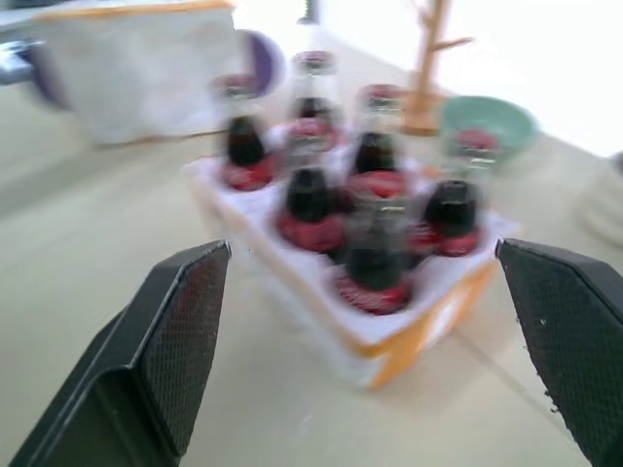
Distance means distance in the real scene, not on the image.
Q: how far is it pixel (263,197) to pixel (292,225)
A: 2.2in.
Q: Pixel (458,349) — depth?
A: 12.8in.
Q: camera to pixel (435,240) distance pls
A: 11.0in.
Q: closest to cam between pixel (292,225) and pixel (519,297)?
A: Pixel (519,297).
